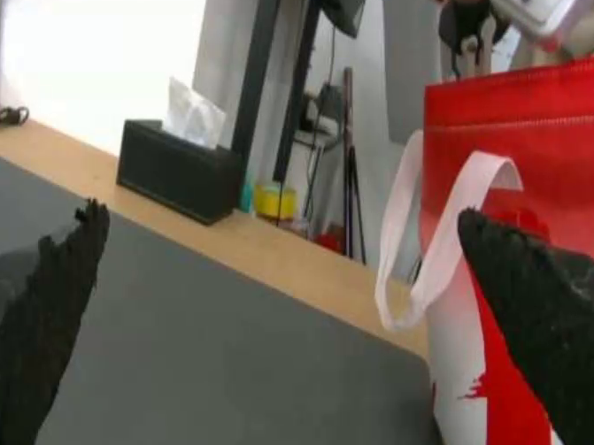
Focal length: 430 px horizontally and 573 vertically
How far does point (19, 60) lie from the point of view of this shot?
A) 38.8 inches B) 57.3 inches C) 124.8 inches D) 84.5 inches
A)
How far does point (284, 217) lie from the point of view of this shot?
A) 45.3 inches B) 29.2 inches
A)
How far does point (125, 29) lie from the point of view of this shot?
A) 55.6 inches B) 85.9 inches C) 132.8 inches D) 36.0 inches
D)
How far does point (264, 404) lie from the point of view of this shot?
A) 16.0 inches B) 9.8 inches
A)
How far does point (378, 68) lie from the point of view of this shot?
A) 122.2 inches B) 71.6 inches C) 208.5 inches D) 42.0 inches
A)
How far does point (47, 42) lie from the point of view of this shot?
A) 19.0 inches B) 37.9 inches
B)
